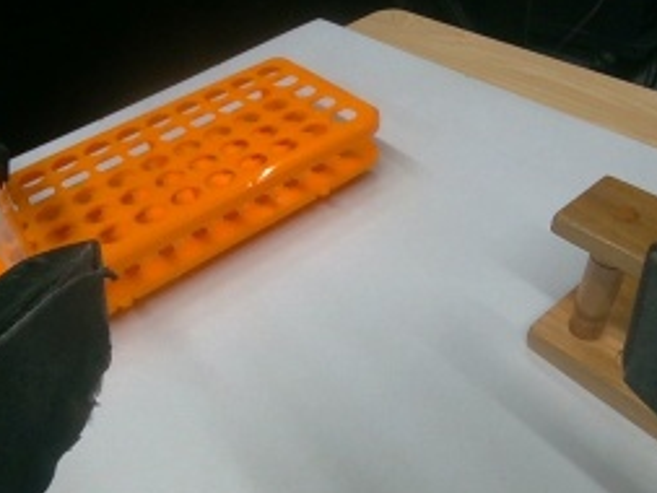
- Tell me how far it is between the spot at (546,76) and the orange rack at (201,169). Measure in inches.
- 12.7 inches
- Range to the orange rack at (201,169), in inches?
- 13.1 inches
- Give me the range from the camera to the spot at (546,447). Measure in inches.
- 9.4 inches
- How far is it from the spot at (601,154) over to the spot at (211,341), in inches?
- 10.8 inches
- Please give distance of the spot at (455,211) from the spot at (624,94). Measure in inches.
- 8.4 inches
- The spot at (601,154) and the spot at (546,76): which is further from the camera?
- the spot at (546,76)
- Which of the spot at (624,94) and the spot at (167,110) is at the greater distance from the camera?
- the spot at (624,94)
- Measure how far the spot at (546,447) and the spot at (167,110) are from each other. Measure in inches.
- 12.2 inches
